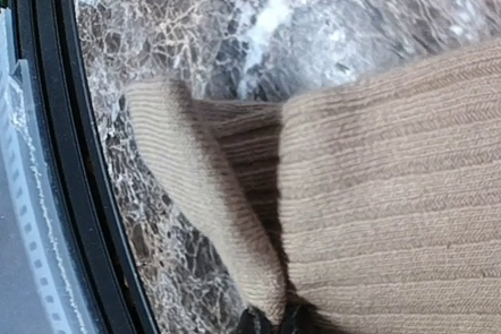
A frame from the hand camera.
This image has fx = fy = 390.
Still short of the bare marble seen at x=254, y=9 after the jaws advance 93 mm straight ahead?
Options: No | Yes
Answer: No
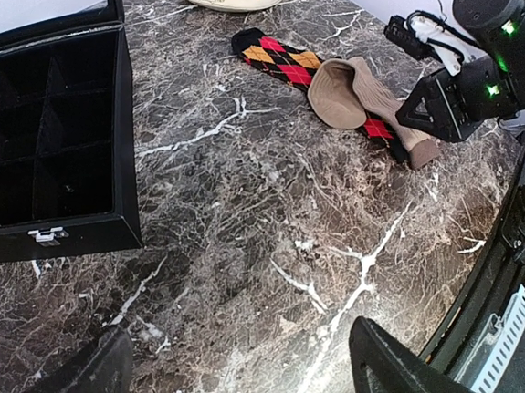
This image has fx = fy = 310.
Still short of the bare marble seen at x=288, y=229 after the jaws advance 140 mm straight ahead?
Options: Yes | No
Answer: Yes
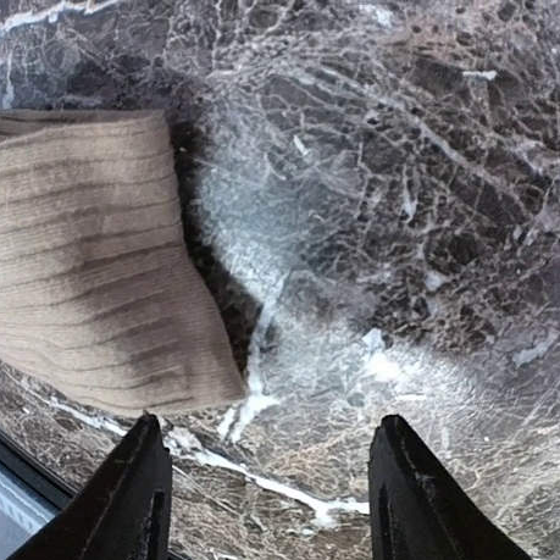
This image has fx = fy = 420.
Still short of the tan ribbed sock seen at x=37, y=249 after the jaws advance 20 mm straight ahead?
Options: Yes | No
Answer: Yes
